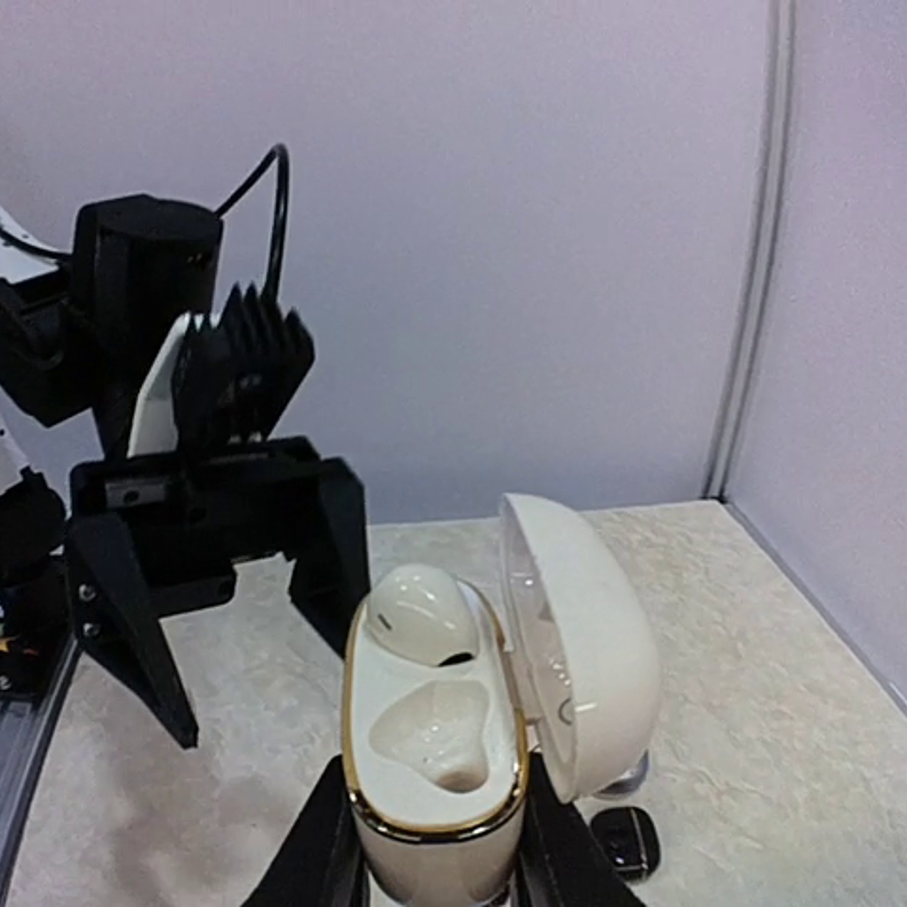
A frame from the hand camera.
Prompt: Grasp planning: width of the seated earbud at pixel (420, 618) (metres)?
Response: 0.015 metres.

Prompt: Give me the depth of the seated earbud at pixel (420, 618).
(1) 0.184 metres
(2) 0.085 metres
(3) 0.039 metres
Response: 2

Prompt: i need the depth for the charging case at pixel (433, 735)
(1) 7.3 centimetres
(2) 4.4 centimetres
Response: 1

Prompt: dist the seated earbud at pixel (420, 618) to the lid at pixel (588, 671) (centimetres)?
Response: 2.6 centimetres.

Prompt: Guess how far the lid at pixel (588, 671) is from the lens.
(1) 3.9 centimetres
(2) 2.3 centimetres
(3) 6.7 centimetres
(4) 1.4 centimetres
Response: 3

